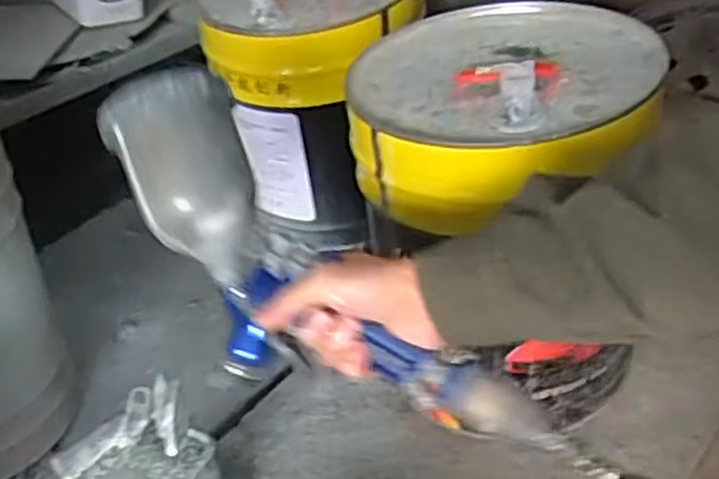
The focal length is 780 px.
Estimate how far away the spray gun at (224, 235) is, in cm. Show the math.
Endpoints: (175, 68), (548, 447)
Physical span ≈ 37.9 cm
Span in pixels = sqrt((548 - 175)^2 + (447 - 68)^2) = 532 px
Depth = focal length * physical span / span in pixels = 780 * 37.9 / 532 = 55.6 cm
